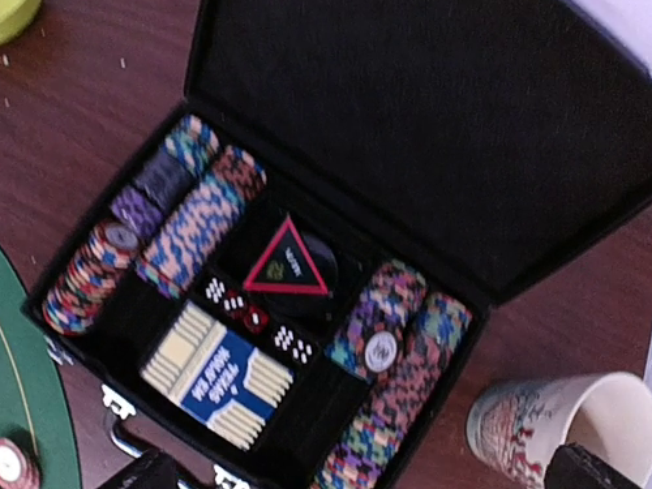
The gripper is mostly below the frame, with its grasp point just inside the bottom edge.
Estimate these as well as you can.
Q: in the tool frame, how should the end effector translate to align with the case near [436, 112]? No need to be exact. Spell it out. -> right five centimetres; up six centimetres
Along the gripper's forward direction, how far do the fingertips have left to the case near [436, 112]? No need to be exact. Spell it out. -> twenty centimetres
